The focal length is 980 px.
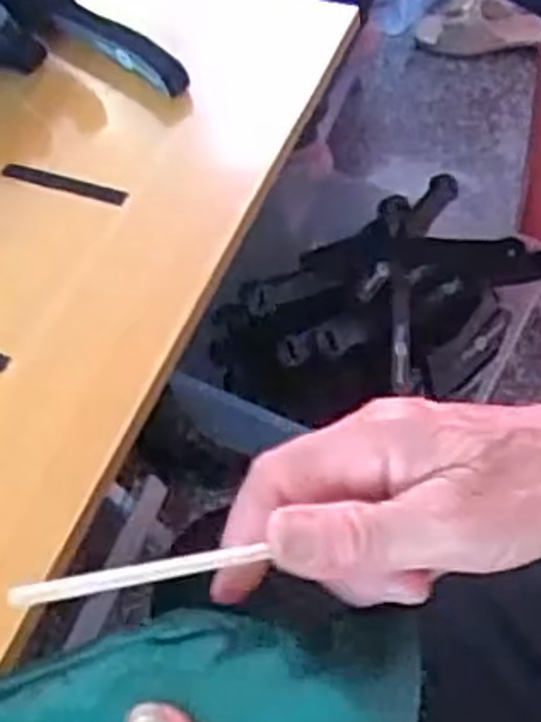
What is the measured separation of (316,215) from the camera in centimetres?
103.9

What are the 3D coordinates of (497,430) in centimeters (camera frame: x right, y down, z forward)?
(7.3, 2.2, 31.7)

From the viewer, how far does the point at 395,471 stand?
318 mm

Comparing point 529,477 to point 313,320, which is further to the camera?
point 313,320

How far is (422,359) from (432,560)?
1.944 ft

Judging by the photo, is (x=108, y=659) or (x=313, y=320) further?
(x=313, y=320)

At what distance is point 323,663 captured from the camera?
0.319m

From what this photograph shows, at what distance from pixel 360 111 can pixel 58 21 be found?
28.99 inches

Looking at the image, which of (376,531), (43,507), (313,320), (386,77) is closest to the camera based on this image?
(376,531)

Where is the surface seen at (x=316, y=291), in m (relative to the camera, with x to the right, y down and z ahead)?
(0.041, -0.062, 0.858)

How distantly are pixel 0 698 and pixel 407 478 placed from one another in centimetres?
14.1

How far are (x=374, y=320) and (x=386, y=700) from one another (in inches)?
22.56

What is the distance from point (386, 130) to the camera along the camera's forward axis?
4.051 feet

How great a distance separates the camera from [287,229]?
3.392 ft

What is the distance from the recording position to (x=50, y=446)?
0.428 metres

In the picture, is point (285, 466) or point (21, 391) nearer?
point (285, 466)

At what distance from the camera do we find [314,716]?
1.016 ft

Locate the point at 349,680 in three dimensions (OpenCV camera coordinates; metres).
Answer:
(0.025, 0.099, 0.317)

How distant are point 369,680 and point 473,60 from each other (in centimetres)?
111.8

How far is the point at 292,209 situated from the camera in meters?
1.032

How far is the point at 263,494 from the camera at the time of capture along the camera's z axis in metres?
0.332

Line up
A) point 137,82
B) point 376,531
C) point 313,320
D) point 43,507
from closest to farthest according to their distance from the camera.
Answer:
point 376,531
point 43,507
point 137,82
point 313,320

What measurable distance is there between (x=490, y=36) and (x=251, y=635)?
115.0 centimetres
